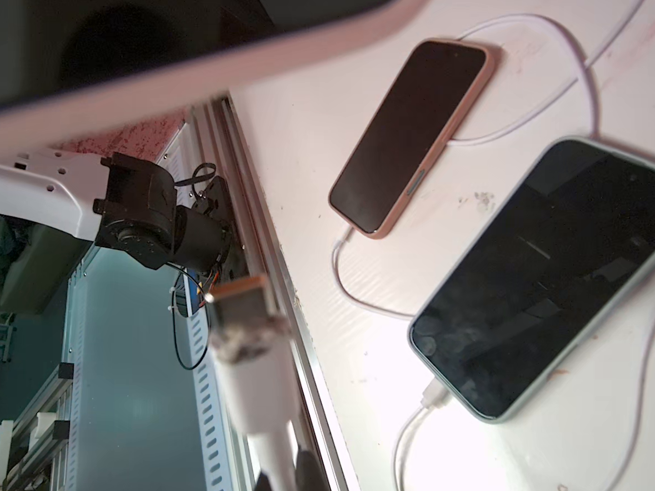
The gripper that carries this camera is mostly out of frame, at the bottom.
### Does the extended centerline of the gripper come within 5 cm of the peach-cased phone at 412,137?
No.

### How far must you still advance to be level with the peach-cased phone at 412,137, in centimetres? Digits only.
24.2

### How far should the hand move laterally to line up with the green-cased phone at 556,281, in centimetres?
right: 14.7

